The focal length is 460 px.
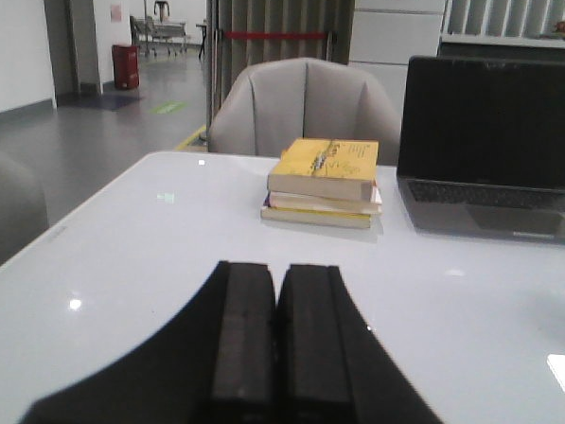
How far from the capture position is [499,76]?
2.534 feet

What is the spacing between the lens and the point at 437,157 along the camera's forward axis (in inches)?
31.98

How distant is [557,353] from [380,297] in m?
0.160

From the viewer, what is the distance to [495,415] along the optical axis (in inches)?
13.86

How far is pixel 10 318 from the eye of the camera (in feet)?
1.404

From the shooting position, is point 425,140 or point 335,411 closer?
point 335,411

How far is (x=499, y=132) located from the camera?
2.605 feet

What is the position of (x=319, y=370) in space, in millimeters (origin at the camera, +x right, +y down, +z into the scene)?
(6, 26, 78)

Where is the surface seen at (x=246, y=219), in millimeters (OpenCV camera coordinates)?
(-51, 10, 651)

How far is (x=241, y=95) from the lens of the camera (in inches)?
44.18

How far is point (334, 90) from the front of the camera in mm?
1153

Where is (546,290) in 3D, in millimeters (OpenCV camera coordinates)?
(287, 85, 516)

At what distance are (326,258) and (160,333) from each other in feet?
1.572

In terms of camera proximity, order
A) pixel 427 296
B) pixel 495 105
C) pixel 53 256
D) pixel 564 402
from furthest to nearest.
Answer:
pixel 495 105 > pixel 53 256 > pixel 427 296 > pixel 564 402

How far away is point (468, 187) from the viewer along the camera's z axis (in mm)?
786

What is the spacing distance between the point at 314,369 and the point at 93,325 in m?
0.395

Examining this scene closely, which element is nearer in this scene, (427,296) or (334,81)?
(427,296)

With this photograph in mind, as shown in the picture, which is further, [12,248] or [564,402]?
[12,248]

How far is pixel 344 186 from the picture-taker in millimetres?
625

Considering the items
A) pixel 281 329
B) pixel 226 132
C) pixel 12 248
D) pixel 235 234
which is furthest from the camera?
pixel 226 132

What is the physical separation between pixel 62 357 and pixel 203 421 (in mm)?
370

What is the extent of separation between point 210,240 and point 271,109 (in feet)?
2.094

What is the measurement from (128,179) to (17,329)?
39.8 cm
